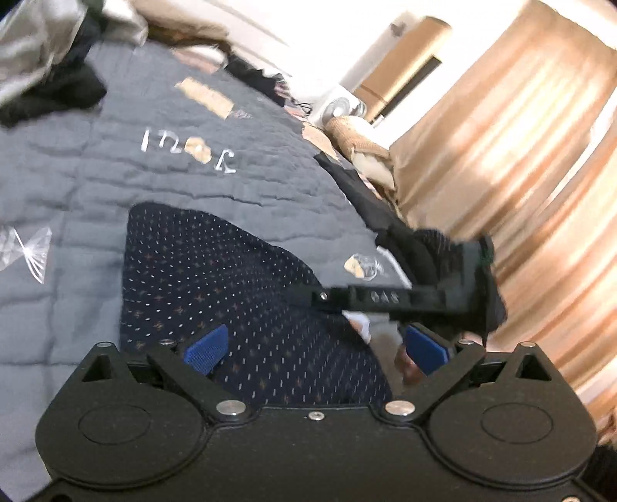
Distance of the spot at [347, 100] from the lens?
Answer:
68.7 inches, roughly.
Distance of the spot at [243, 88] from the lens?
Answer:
41.0 inches, roughly.
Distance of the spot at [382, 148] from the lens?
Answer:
64.2 inches, roughly.
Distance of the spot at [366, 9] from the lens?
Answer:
57.2 inches, roughly.
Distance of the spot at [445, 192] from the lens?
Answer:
60.4 inches, roughly.
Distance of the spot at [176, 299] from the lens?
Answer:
7.0 inches, roughly.
